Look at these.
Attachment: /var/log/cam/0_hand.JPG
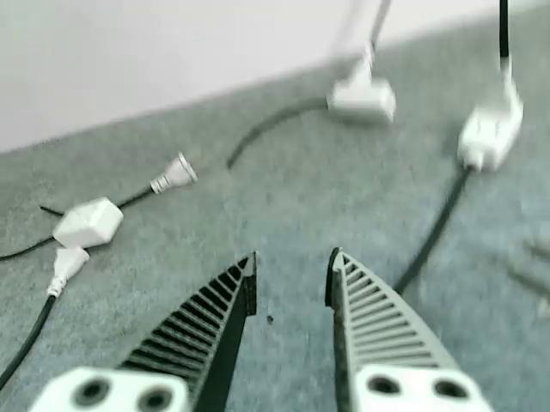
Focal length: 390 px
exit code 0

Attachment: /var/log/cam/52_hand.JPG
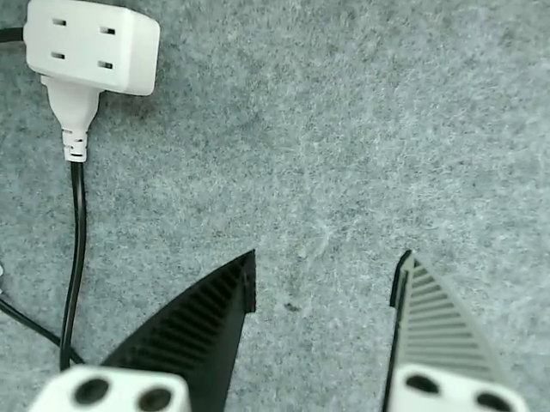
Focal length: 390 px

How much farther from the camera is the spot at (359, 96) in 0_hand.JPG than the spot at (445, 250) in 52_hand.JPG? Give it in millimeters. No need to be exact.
170 millimetres.
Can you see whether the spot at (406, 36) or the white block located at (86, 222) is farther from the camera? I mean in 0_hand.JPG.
The spot at (406, 36).
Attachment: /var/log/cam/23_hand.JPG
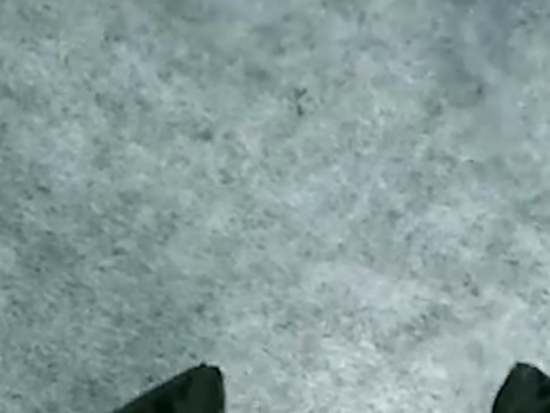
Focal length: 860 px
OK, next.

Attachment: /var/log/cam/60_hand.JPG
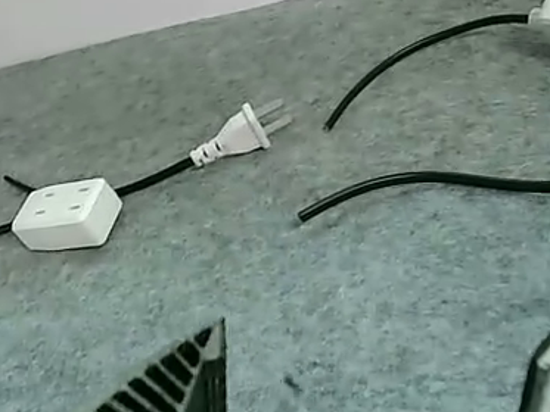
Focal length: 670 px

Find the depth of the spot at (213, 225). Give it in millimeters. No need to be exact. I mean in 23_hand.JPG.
167 millimetres.
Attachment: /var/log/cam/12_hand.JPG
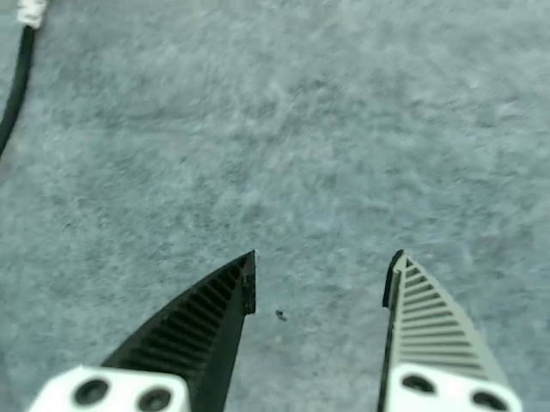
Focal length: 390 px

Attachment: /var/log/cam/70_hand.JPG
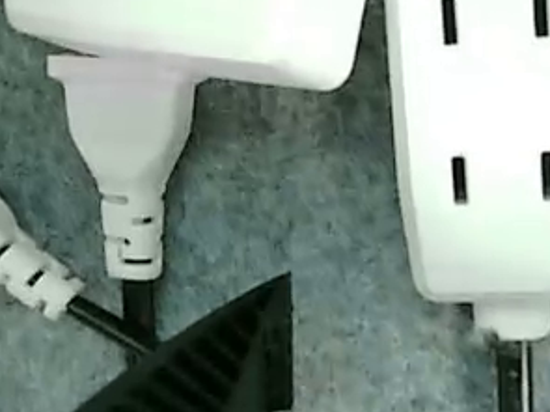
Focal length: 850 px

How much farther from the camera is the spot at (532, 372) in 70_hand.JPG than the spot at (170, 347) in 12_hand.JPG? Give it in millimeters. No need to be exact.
39 millimetres.
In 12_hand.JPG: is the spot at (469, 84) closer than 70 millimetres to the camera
Nope.
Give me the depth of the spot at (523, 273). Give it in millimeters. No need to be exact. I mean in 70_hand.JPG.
116 millimetres.
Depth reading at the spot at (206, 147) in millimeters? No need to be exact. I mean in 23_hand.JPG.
159 millimetres.
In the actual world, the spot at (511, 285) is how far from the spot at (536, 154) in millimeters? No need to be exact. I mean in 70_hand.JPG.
19 millimetres.
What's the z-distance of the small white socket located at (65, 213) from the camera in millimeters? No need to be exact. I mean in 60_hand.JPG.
289 millimetres.
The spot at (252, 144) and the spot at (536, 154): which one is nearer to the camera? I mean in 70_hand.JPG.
The spot at (536, 154).
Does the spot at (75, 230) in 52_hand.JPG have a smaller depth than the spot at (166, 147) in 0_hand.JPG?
Yep.
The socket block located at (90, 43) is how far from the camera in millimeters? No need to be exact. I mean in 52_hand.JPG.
138 millimetres.
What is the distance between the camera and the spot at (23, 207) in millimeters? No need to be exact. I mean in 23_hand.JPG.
169 millimetres.
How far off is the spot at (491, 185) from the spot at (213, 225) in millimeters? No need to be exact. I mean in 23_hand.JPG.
53 millimetres.
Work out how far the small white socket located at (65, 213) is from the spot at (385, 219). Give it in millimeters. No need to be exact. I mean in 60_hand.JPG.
137 millimetres.
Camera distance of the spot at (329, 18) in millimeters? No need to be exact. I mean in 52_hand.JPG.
157 millimetres.
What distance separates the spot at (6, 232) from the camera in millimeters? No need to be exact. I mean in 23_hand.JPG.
172 millimetres.
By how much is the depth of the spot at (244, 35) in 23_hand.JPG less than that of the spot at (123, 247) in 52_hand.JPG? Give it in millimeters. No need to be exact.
42 millimetres.
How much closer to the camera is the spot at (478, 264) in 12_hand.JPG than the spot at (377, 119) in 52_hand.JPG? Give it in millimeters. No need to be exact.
28 millimetres.
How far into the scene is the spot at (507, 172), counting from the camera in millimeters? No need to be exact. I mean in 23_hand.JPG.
156 millimetres.
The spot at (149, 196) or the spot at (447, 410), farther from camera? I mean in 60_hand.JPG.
The spot at (149, 196).
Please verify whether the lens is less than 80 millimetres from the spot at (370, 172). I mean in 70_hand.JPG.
Nope.
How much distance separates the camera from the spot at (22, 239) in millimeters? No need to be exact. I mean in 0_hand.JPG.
344 millimetres.
